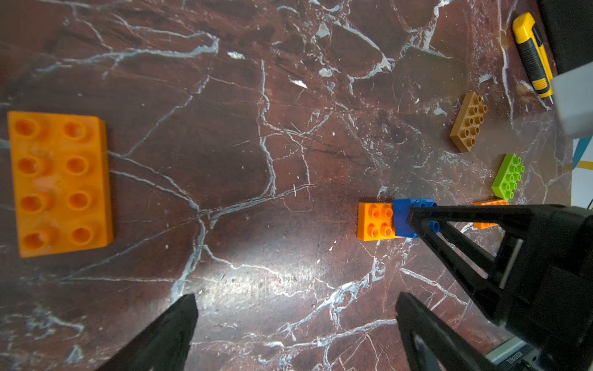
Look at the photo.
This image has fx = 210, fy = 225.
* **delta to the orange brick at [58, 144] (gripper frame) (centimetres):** left: 11.6, up: 5.9 and forward: 3.7
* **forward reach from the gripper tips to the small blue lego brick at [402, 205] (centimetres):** 9.7
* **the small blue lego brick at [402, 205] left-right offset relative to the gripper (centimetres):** right: 9.7
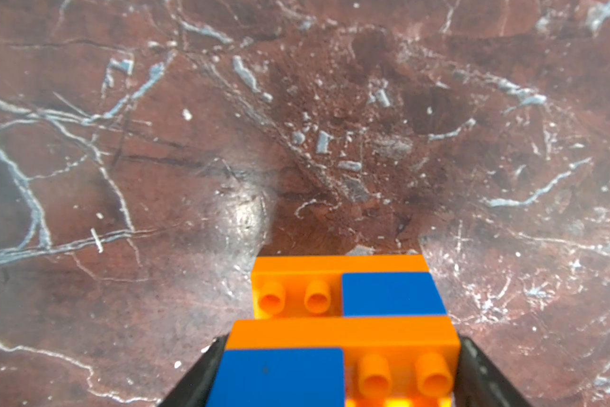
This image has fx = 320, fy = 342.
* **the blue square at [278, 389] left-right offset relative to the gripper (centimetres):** left: 1.4
